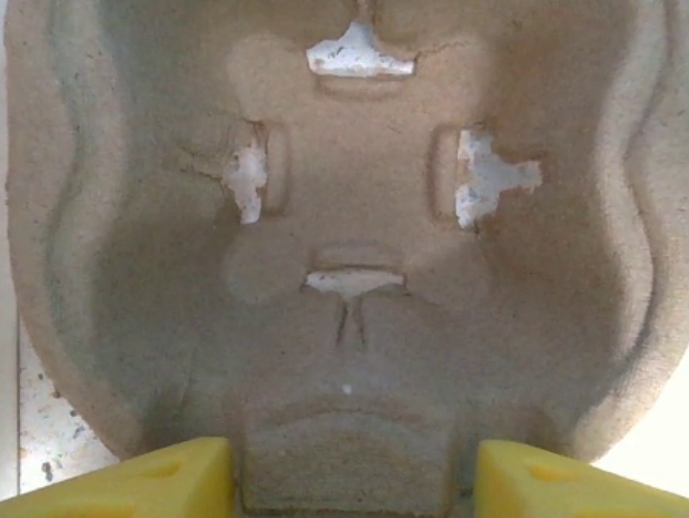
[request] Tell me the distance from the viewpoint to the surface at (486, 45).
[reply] About 11.8 cm
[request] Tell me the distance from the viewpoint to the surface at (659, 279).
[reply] About 8.6 cm
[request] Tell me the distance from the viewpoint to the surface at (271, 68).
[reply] About 12.6 cm
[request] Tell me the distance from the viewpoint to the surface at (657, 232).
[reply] About 8.6 cm
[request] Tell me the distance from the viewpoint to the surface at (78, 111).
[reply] About 8.4 cm
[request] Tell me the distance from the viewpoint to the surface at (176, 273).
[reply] About 10.5 cm
